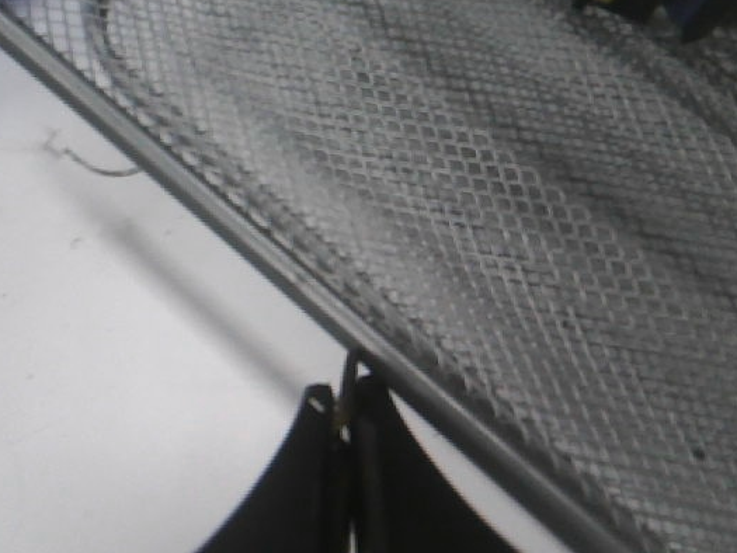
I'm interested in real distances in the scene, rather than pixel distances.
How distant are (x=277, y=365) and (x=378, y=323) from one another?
64mm

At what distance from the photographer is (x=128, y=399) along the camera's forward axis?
20.3cm

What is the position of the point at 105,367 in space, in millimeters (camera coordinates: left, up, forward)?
(79, -27, 205)

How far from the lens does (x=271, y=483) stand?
0.272ft

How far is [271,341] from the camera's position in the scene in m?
0.214

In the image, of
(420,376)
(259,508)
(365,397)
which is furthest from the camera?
(420,376)

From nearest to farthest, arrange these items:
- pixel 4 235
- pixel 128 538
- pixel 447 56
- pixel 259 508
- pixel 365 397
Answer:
pixel 259 508
pixel 365 397
pixel 128 538
pixel 4 235
pixel 447 56

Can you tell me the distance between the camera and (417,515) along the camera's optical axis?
0.076 m

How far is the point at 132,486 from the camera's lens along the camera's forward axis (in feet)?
0.644

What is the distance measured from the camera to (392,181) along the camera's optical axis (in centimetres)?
23.4

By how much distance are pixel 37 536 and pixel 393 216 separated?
0.141 metres

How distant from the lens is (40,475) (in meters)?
0.194

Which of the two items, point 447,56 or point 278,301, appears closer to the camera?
point 278,301

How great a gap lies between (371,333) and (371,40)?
13.7 cm

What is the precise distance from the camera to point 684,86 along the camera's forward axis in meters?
0.260

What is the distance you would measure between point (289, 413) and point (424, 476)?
12.9 cm

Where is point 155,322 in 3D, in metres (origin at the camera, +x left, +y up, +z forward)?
(0.066, -0.014, 0.211)

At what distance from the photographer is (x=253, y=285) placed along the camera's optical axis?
8.63 inches

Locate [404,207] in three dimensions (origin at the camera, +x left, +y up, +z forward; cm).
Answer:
(-1.2, 2.3, 23.3)

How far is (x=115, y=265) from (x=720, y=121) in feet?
0.715

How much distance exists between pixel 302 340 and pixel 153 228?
0.061 metres

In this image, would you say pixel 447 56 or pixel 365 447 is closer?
pixel 365 447

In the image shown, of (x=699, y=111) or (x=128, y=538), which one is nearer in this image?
(x=128, y=538)
